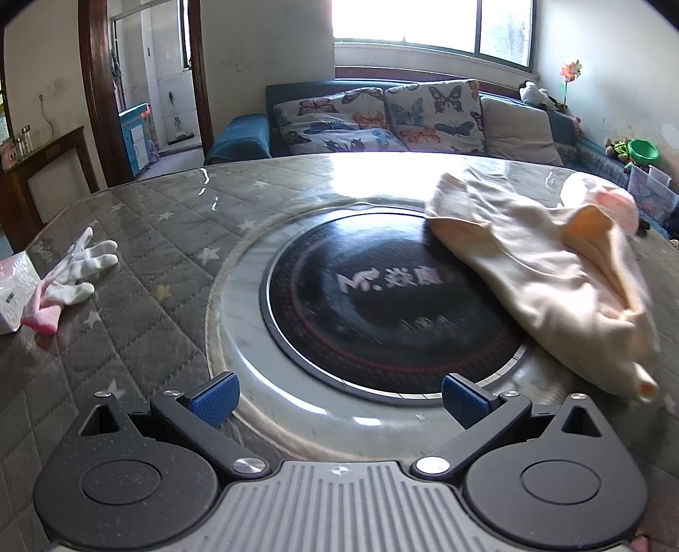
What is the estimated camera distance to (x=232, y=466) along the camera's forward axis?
5.9 centimetres

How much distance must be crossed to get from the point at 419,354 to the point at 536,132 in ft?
7.34

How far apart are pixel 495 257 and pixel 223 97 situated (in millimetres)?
1916

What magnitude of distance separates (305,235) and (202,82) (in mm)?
1844

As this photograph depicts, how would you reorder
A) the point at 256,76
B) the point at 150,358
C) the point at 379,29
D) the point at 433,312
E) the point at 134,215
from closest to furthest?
1. the point at 150,358
2. the point at 433,312
3. the point at 134,215
4. the point at 256,76
5. the point at 379,29

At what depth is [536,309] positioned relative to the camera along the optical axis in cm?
21.2

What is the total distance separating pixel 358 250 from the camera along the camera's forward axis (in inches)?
11.60

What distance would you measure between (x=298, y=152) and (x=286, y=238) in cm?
127.8

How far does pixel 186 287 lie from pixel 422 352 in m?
0.20

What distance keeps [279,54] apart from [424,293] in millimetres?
1889

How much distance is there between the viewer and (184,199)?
1.276ft

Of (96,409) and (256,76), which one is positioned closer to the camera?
(96,409)

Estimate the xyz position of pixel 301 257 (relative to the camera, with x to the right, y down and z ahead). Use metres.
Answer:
(-0.037, -0.037, 0.286)

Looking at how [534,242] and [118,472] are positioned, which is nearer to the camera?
[118,472]

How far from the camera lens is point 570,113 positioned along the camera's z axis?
72.38 inches

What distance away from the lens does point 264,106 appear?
1592 mm

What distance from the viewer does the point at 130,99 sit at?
2.61 m

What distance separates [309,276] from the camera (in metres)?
0.27

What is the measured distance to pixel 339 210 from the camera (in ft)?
1.15

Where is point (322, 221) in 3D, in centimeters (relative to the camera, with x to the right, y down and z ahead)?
(-2.1, -8.3, 33.4)

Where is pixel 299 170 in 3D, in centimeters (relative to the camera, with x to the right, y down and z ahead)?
(-6.4, -19.7, 45.2)

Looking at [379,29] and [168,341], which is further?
[379,29]

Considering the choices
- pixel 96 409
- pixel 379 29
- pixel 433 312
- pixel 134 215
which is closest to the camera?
pixel 96 409
